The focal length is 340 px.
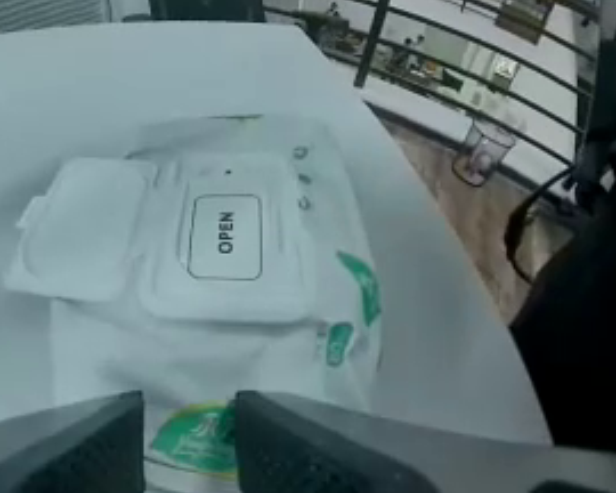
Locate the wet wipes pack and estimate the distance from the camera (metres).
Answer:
(213, 348), 0.113 metres

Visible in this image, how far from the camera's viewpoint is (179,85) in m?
0.290

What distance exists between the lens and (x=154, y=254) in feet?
0.377

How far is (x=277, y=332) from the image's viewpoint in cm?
12.2

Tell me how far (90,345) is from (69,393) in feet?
0.074

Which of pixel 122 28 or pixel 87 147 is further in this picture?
pixel 122 28

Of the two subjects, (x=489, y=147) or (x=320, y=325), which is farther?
(x=489, y=147)

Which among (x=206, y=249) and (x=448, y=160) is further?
(x=448, y=160)

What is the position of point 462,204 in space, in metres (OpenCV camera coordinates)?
(0.783, -0.201, 1.778)

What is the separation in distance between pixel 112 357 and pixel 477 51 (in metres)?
2.774

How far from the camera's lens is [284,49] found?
1.336 feet

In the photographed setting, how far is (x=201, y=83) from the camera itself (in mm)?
303

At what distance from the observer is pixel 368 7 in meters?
2.261

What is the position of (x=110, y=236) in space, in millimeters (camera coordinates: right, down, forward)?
(-74, -3, 115)

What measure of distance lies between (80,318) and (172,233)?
1.83 inches

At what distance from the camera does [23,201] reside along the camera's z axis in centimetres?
15.8

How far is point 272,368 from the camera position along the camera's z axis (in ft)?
0.394
